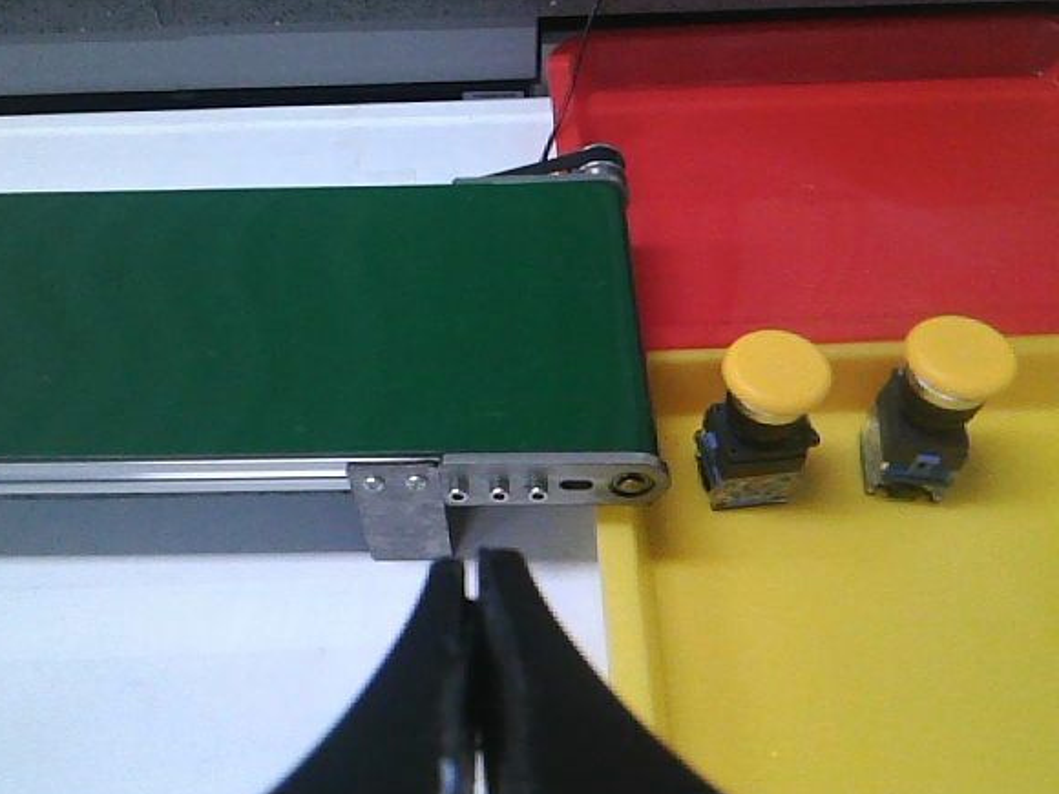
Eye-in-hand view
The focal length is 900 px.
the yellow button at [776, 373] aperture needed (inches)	1.4
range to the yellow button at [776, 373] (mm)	322
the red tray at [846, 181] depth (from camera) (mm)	503
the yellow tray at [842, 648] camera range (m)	0.335
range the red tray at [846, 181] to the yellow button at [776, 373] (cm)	23.3
